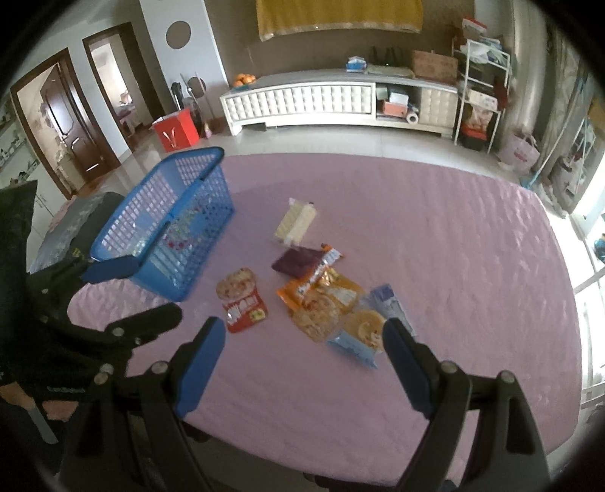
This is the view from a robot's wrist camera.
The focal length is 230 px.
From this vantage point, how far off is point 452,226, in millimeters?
About 338 millimeters
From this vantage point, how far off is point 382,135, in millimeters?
About 1373 millimeters
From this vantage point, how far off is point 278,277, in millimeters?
About 334 millimeters
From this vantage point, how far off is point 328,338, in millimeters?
About 273 millimeters
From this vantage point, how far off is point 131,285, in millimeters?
About 362 millimeters
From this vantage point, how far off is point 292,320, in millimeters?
About 293 millimeters
